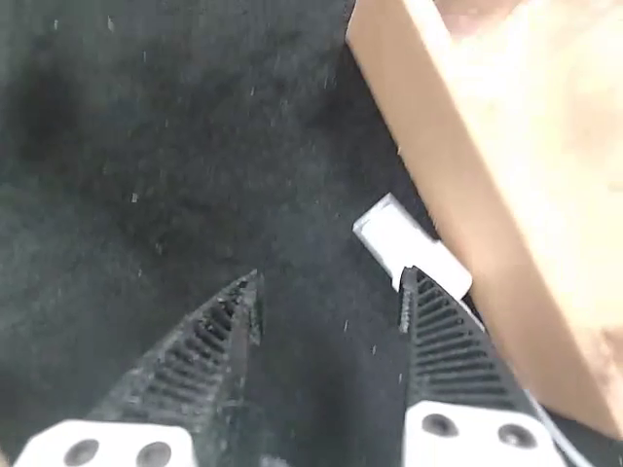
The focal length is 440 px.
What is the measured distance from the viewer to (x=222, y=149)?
18.2 cm

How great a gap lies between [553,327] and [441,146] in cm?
6.5

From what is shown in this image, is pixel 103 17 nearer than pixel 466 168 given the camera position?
No

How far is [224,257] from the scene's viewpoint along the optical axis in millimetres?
173

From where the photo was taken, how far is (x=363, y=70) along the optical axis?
0.188m

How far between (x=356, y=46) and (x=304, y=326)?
4.60 inches

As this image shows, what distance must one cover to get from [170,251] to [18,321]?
61 mm

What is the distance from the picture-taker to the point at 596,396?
12.0cm

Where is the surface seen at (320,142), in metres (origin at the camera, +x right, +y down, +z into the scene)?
(0.006, -0.037, 0.187)

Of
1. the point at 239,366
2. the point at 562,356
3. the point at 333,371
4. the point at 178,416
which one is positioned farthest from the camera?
the point at 333,371

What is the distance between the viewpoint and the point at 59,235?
17.1 cm

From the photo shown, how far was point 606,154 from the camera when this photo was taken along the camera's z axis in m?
0.188

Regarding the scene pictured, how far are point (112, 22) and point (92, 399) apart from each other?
14.9 centimetres

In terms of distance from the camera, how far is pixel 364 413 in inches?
6.49

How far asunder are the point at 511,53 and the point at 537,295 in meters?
0.117

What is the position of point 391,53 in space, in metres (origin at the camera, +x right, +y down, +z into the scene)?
(0.030, -0.061, 0.155)

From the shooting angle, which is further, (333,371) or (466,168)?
(333,371)

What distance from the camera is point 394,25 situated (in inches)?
5.71

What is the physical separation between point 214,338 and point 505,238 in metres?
0.090

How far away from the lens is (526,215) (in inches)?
4.83

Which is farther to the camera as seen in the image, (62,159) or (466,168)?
(62,159)

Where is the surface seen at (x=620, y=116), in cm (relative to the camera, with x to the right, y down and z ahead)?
(13.7, -4.9, 19.1)

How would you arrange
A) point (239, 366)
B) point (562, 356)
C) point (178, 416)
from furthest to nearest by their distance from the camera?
1. point (562, 356)
2. point (239, 366)
3. point (178, 416)
